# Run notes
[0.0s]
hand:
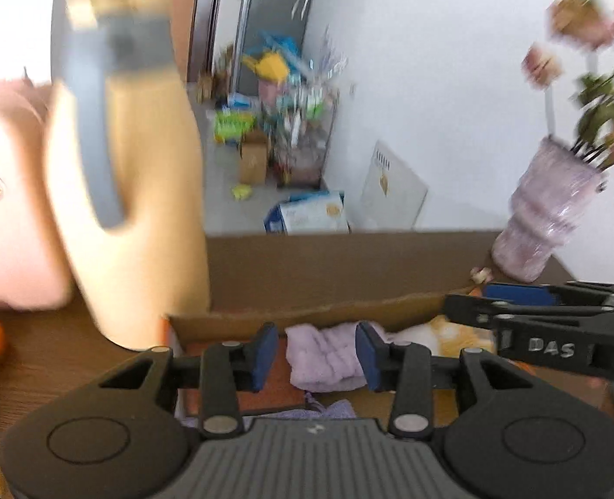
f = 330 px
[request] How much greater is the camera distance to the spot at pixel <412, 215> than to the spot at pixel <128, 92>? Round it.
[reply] 40 inches
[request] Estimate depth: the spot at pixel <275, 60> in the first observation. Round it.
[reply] 81 inches
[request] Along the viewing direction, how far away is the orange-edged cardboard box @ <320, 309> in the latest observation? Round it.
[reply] 11 inches
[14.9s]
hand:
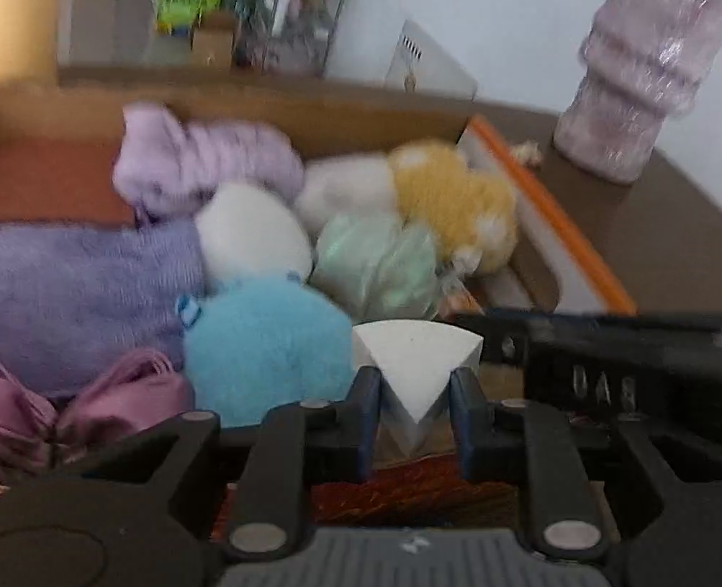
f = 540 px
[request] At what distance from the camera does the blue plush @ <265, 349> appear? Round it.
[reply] 8 inches
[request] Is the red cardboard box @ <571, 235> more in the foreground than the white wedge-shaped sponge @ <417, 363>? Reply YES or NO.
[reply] NO
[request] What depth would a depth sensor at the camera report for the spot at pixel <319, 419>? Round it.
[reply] 4 inches
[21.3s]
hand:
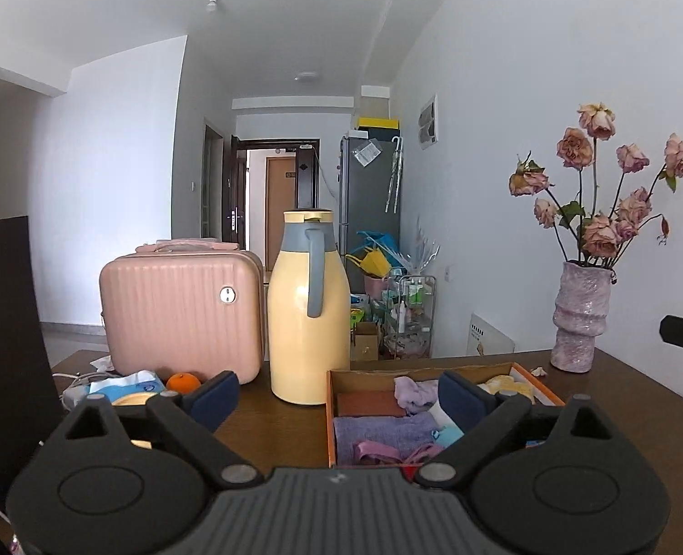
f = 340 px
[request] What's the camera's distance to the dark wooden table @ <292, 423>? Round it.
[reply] 19 inches
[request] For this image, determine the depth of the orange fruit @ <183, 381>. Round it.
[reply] 19 inches
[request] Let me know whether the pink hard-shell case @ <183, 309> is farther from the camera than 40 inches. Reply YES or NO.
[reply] NO
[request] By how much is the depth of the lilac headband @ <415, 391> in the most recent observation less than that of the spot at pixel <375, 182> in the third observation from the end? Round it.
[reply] 37 inches
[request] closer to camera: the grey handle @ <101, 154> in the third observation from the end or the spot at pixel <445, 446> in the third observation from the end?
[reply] the spot at pixel <445, 446> in the third observation from the end
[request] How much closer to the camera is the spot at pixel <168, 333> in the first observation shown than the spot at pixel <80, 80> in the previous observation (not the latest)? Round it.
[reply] 5 inches
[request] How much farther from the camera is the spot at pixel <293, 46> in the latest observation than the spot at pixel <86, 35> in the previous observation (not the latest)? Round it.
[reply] 21 inches
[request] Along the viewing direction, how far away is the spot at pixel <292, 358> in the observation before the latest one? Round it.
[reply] 8 inches
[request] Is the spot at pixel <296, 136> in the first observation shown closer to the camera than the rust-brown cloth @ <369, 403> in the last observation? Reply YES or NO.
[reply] NO
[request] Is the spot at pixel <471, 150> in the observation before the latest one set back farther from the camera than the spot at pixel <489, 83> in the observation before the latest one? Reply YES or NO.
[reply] NO
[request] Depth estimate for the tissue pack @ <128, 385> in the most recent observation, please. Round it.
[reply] 16 inches
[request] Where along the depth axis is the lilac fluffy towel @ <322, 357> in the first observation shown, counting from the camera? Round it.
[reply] 10 inches
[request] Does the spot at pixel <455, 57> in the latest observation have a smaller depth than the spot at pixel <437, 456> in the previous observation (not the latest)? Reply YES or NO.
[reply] NO
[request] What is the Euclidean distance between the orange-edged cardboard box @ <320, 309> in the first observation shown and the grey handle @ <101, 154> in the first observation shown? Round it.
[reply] 9 inches
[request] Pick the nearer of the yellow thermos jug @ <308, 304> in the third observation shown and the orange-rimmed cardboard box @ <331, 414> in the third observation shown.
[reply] the orange-rimmed cardboard box
